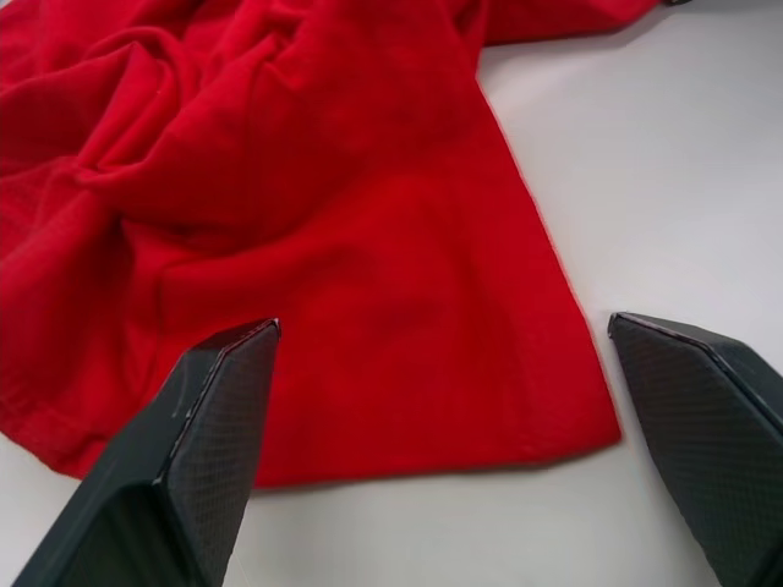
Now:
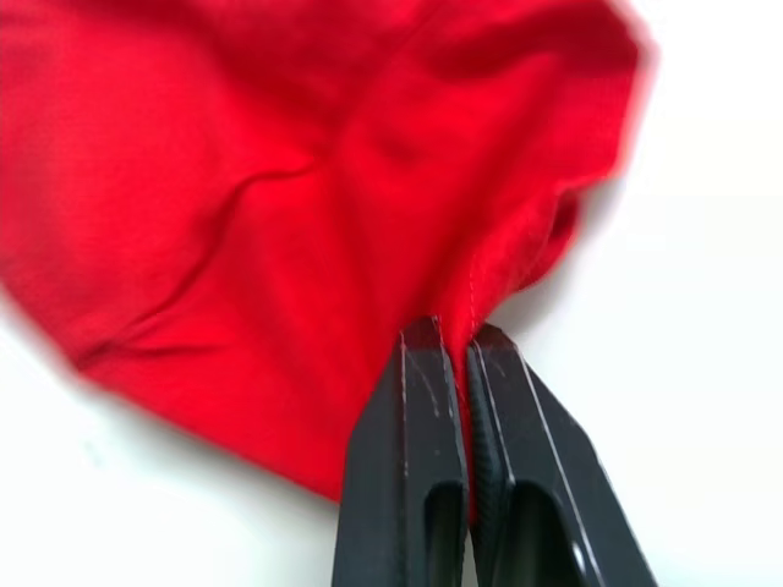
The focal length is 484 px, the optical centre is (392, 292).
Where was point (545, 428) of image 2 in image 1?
on the gripper
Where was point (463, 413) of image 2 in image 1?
on the gripper
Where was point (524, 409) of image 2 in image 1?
on the gripper
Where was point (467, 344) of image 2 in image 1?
on the gripper
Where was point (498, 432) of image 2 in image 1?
on the gripper
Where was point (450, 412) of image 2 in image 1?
on the gripper
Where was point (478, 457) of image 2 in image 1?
on the gripper
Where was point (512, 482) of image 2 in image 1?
on the gripper
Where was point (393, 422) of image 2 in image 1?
on the gripper
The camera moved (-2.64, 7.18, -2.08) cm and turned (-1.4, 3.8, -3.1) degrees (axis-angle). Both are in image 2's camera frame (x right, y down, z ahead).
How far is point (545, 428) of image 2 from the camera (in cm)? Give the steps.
Same point in image 1: it moves with the camera, so can't triangulate
Estimated depth ≈ 6.4 cm
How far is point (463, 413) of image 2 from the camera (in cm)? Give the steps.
Same point in image 1: it moves with the camera, so can't triangulate
Estimated depth ≈ 7.2 cm
